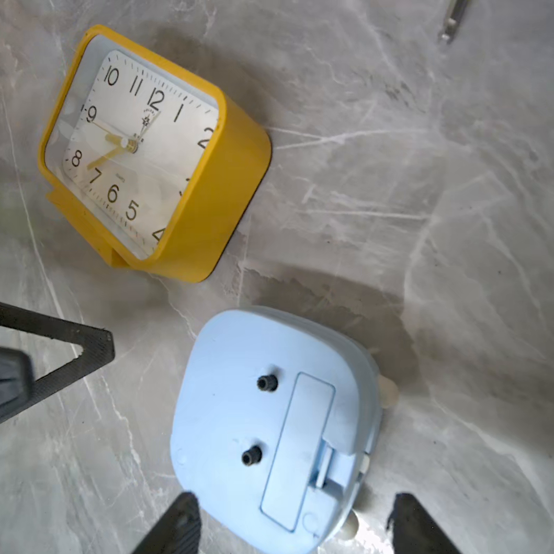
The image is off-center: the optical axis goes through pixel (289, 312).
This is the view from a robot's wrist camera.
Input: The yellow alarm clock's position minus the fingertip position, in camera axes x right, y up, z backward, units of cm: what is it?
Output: (-8.8, 13.7, -11.5)
